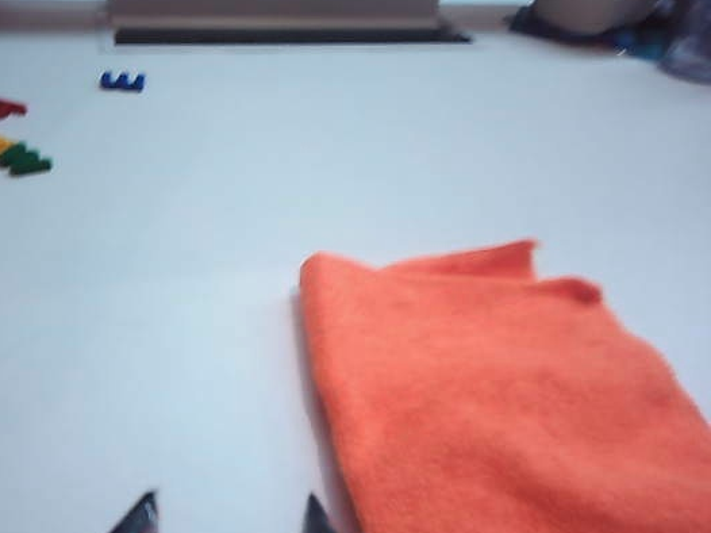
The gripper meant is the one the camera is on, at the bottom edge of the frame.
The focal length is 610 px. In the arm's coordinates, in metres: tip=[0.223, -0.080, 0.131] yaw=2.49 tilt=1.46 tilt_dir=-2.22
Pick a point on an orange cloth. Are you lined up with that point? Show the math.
Orange cloth: at (495, 409)
Spot straight below the gripper: below the picture
Error right in the picture ~ 0.091 m
Error up in the picture ~ 0.111 m
Picture right, in the arm's axes = (cos(yaw), sin(yaw)) = (cos(2.49), sin(2.49)) = (-0.795, 0.606)
Picture up, in the arm's axes = (-sin(yaw), cos(yaw)) = (-0.606, -0.795)
Move = error right * picture right + error up * picture up = 0.091 * (-0.795, 0.606) + 0.111 * (-0.606, -0.795) = (-0.140, -0.033) m
Target = tip + move = (0.223, -0.080) + (-0.140, -0.033) = (0.083, -0.113) m
Length of the move = sqrt((-0.140)**2 + (-0.033)**2) = 0.144 m
Lined up (within 0.02 m)? 0.144 >= 0.02, so no
